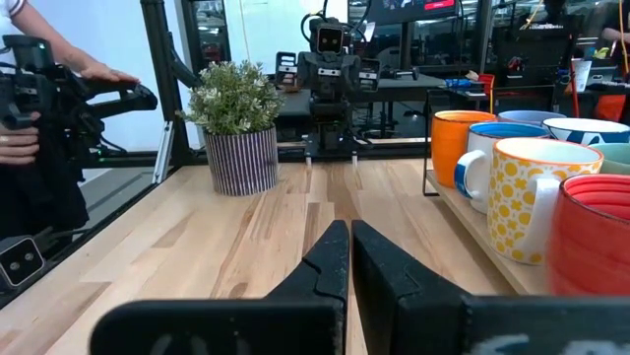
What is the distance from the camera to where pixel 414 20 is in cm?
104.7

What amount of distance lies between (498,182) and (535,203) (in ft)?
0.120

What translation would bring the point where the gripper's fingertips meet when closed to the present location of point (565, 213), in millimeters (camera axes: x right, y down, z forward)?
(150, 4, 99)

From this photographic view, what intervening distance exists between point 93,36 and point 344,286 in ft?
8.279

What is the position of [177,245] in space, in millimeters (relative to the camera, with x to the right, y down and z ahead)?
(-200, 92, 443)

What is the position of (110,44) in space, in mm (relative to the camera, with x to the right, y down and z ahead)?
(-1330, -844, 1994)

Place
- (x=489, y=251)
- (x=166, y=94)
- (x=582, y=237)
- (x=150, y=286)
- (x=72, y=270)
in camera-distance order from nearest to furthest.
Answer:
(x=582, y=237) → (x=489, y=251) → (x=150, y=286) → (x=72, y=270) → (x=166, y=94)

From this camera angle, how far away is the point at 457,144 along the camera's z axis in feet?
1.455

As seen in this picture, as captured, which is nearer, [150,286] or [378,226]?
[150,286]

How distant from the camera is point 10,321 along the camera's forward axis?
322mm

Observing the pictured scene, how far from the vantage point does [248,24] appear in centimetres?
295.3

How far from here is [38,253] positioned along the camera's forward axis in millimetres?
381

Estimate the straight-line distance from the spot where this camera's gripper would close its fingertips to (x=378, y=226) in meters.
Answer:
0.372

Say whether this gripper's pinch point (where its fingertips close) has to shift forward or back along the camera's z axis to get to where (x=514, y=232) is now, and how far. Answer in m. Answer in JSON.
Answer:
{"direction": "forward", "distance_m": 0.188}

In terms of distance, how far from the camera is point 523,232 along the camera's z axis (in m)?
0.290

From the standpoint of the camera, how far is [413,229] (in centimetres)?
45.8

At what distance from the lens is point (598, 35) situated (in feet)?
6.969

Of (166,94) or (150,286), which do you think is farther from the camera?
(166,94)

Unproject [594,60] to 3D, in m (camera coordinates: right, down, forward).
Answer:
(1.870, -0.812, 2.173)

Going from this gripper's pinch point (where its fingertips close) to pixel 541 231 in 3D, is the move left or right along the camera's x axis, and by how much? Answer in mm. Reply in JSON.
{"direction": "right", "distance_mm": 183}

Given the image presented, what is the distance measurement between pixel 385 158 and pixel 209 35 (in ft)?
9.347

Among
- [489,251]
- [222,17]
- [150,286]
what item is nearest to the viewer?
[489,251]

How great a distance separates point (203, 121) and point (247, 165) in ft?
0.339

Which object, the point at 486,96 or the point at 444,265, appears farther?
the point at 486,96

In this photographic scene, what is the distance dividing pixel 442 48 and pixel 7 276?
313.1 cm

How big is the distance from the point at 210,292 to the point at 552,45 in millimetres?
2521

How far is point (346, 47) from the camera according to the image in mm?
579
